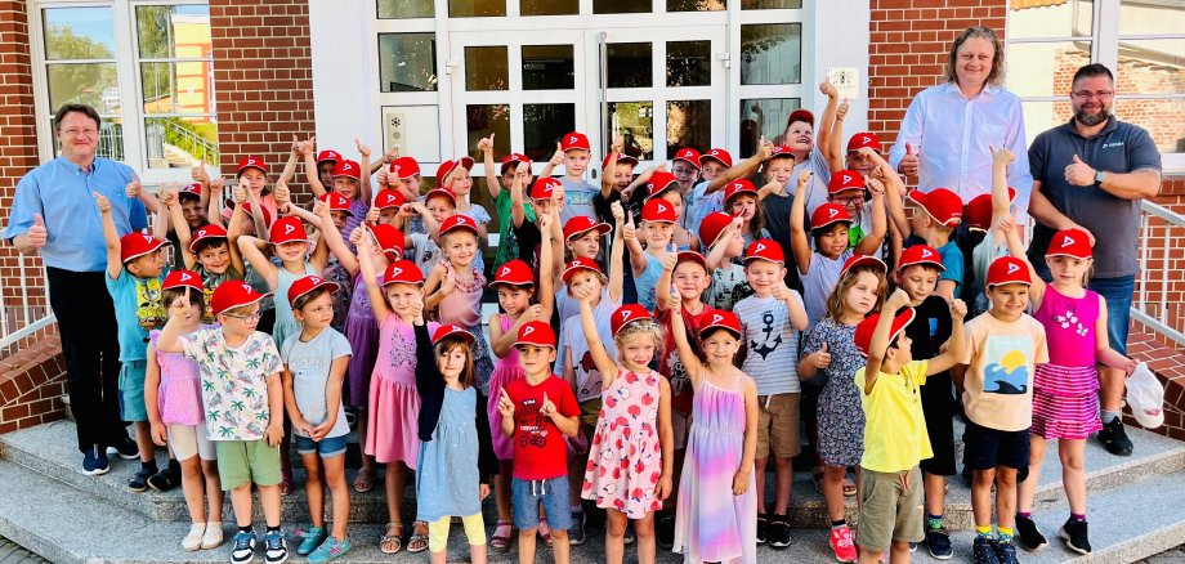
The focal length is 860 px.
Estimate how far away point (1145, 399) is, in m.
3.986
